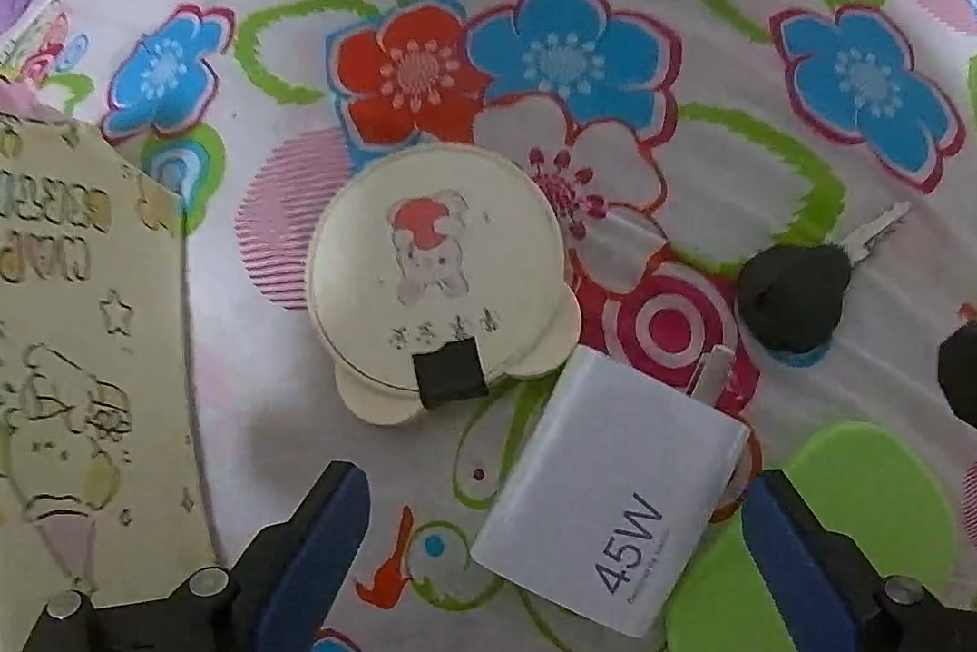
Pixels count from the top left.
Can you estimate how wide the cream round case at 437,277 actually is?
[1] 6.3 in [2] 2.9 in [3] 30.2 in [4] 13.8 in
[2]
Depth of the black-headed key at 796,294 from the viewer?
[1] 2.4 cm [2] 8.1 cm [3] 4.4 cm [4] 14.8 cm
[4]
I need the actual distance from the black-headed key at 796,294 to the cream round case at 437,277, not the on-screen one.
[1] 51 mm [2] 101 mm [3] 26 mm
[2]
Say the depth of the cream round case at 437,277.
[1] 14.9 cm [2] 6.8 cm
[1]
